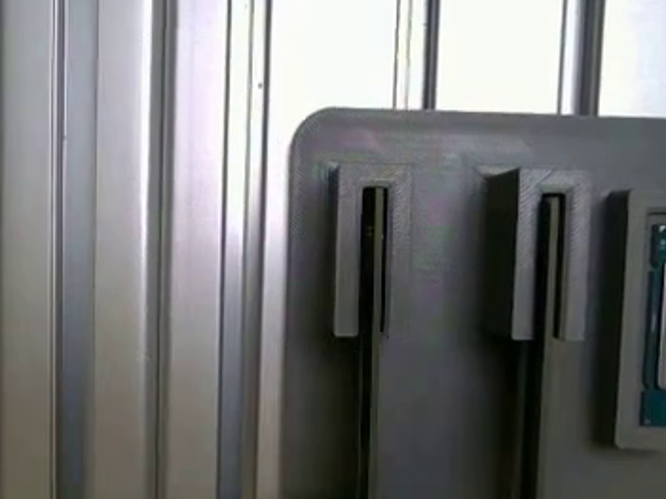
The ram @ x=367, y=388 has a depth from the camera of 0.151 m.
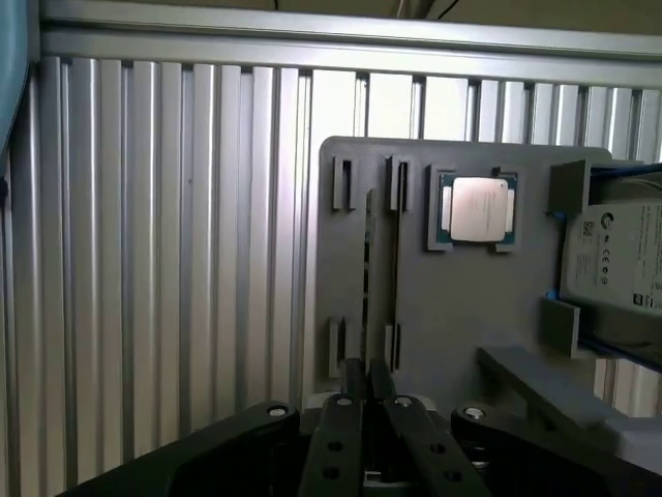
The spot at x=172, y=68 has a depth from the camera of 0.273 m.
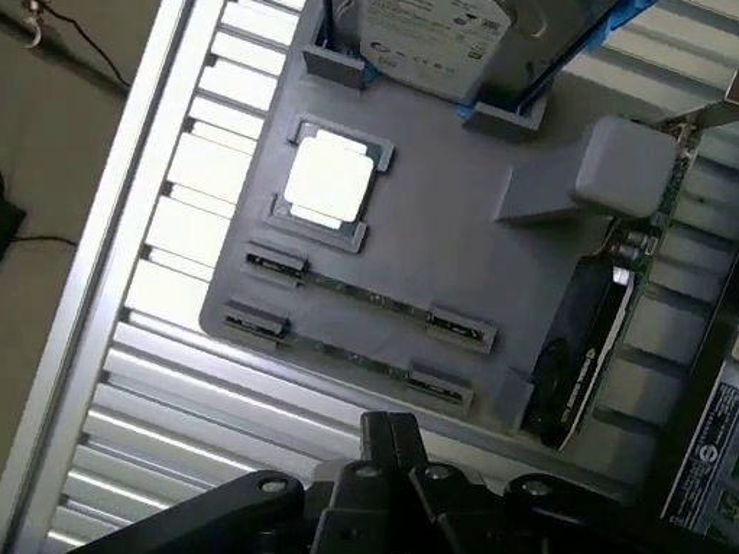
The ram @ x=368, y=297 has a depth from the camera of 0.325 m.
